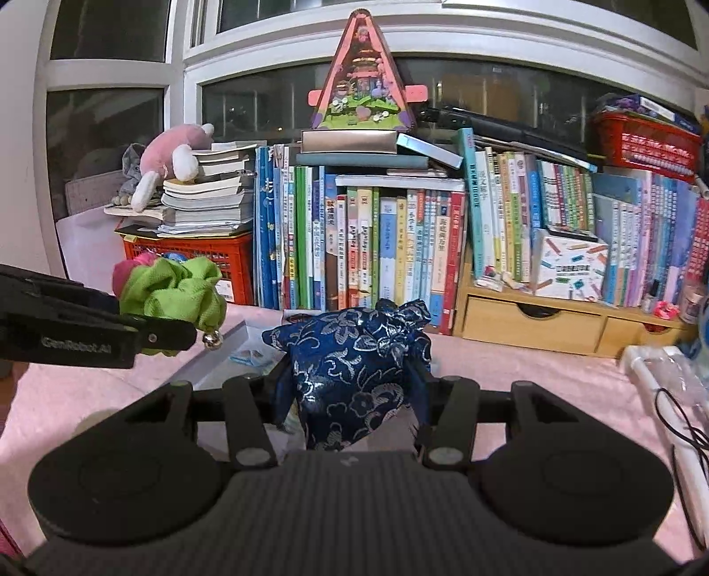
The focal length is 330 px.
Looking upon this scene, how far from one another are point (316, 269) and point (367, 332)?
0.45 meters

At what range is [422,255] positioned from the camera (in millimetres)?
527

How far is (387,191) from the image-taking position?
0.52m

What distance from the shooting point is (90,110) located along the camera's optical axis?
0.50 m

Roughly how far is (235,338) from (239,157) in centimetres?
30.9

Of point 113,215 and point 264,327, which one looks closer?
point 264,327

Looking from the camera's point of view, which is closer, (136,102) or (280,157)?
(280,157)

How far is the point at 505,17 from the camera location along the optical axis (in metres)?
0.42

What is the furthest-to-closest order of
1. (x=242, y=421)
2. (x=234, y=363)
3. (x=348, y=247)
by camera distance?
(x=348, y=247) → (x=234, y=363) → (x=242, y=421)

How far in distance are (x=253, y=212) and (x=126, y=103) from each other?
50.6 centimetres

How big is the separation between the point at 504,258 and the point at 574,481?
0.52m

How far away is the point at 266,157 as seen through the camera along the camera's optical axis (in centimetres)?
49.6

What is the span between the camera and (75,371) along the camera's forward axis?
14.60 inches

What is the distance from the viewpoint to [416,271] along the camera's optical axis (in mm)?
539

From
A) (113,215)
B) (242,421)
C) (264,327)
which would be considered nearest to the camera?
(242,421)

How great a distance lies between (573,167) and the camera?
418 mm

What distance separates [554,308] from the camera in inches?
17.36

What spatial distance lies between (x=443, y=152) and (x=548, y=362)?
1.163ft

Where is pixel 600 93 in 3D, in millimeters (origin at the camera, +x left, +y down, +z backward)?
(-530, -400, -461)

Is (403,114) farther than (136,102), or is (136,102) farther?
(136,102)

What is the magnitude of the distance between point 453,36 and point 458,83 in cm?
11.2

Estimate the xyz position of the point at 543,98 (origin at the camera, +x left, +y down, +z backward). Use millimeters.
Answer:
(-429, -407, -557)

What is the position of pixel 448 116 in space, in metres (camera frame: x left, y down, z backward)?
(-0.159, -0.268, -0.470)
